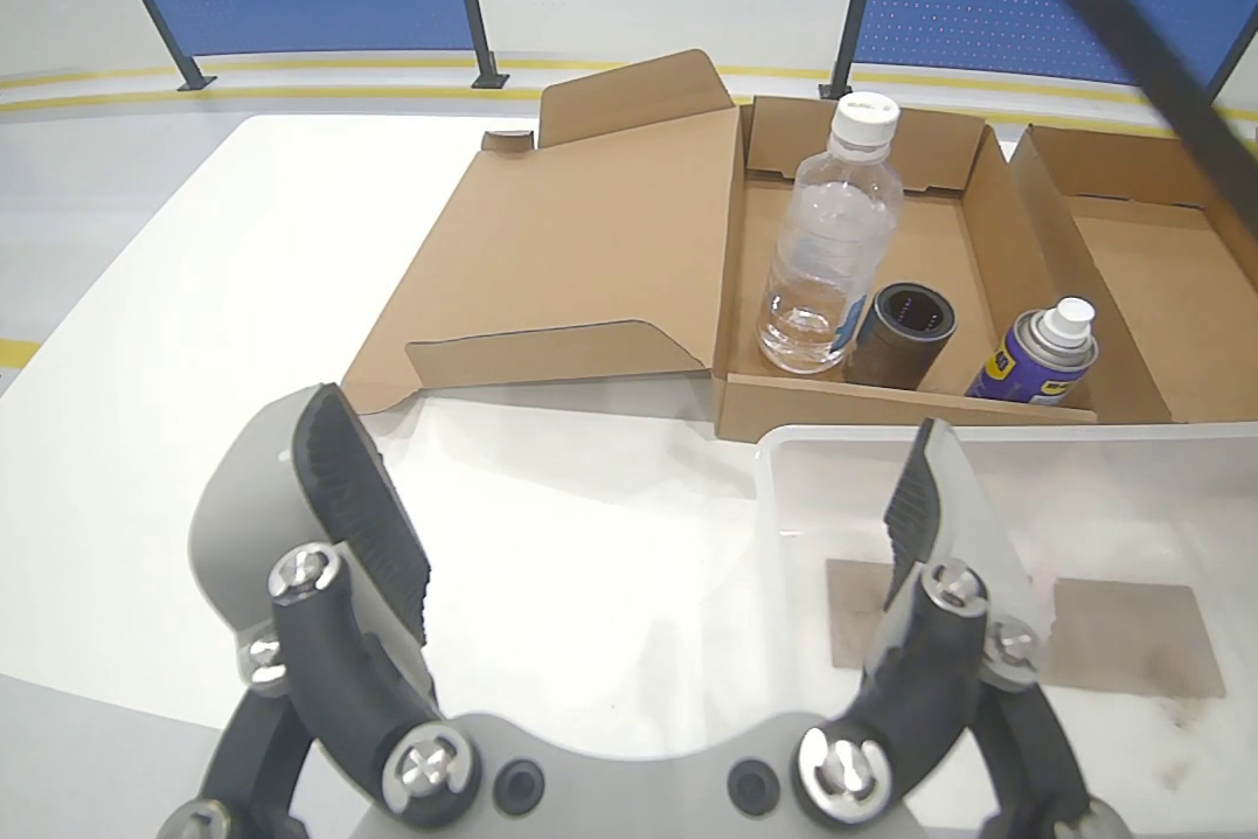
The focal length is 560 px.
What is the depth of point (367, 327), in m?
0.44
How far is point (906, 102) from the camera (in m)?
2.15
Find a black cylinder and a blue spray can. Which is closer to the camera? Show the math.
Black cylinder: at (903, 333), depth ~ 32.9 cm
Blue spray can: at (1038, 359), depth ~ 28.8 cm
Comparison: 28.8 < 32.9
Answer: blue spray can
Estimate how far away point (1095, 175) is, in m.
0.49
